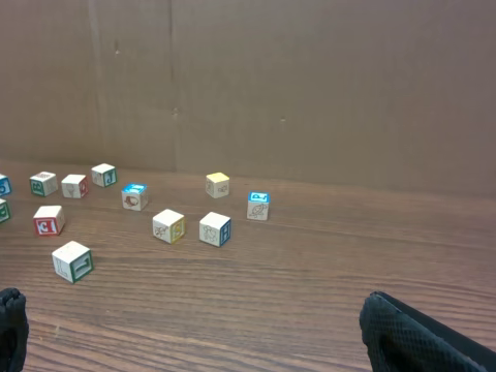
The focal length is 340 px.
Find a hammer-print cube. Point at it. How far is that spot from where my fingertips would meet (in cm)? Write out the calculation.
Where the fingertips would meet: pixel (201, 307), depth ~ 9.5 cm
Hammer-print cube: pixel (50, 216), depth ~ 44.3 cm
Forward = object depth - fingertip depth = 44.3 - 9.5 = 34.8 cm
Right of the fingertips ~ -20.1 cm
Down from the fingertips ~ 0.7 cm
Total distance = sqrt(forward**2 + right**2 + down**2) = sqrt(34.8**2 + (-20.1)**2 + 0.7**2) = 40.2 cm
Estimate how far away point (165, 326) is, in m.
0.318
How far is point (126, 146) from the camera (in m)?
0.659
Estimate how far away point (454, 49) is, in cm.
48.9
